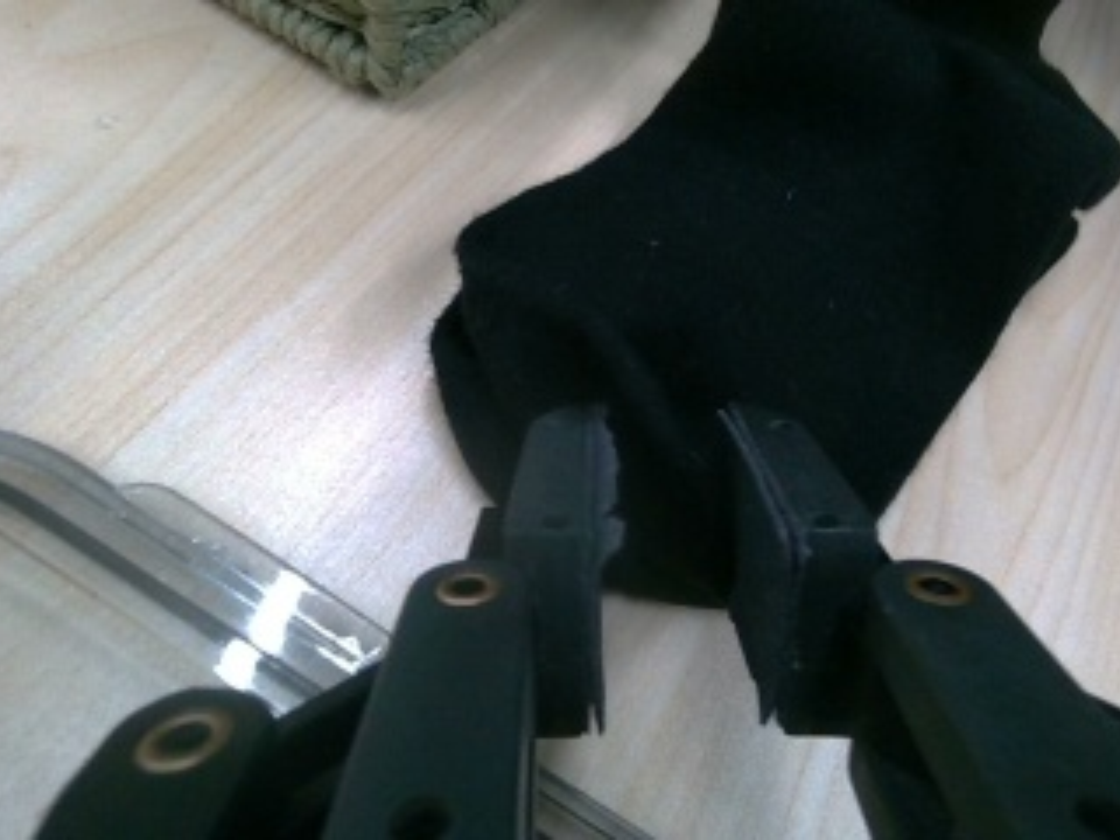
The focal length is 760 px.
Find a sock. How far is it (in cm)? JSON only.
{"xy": [785, 257], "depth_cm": 13.3}
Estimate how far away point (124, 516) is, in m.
0.10
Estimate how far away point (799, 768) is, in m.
0.11
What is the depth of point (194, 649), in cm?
9.3
